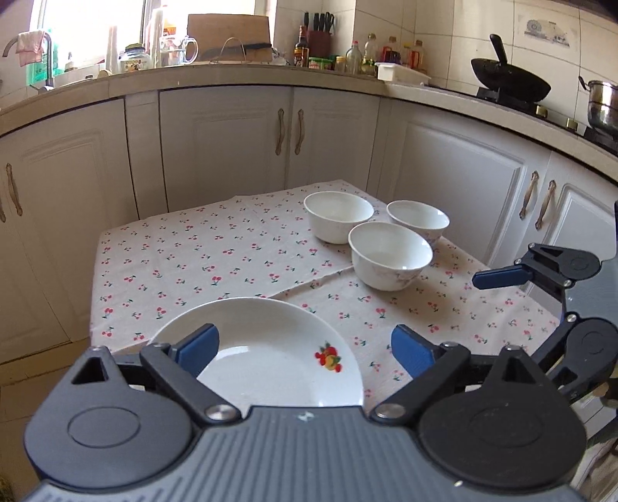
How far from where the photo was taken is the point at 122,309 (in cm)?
30.1

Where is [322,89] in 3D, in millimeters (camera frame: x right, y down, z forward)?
(49, -527, 781)

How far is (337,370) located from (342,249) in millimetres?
245

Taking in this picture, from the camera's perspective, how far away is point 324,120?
2.797 feet

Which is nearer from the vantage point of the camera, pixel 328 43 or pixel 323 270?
pixel 323 270

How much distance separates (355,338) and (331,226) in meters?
0.176

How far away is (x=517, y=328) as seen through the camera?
1.015 ft

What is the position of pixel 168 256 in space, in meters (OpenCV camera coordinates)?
(-0.205, -0.005, 0.393)

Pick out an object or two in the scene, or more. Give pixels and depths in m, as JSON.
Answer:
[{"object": "counter", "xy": [231, 77], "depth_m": 0.588}]

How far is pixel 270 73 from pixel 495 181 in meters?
0.691

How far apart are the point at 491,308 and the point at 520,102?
0.802 meters

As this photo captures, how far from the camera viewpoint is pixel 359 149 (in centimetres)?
100.3

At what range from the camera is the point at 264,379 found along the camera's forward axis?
0.816ft

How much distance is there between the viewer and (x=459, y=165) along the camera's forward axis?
0.767 m

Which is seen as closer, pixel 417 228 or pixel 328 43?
pixel 417 228

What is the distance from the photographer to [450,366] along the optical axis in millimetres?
82

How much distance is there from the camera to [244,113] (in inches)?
27.81

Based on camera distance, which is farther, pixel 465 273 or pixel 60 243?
pixel 60 243
